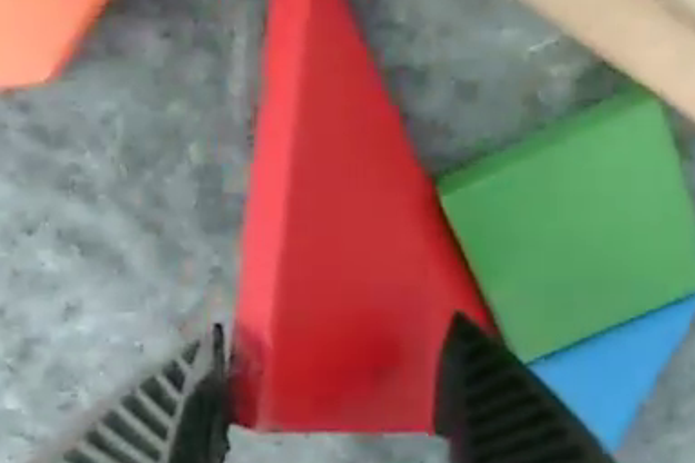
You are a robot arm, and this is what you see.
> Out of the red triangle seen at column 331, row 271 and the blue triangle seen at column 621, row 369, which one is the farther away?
The blue triangle.
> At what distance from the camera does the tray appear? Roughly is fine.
Approximately 13 centimetres.
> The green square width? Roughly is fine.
Approximately 4 centimetres.
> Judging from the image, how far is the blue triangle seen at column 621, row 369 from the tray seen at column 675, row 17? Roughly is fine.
Approximately 6 centimetres.
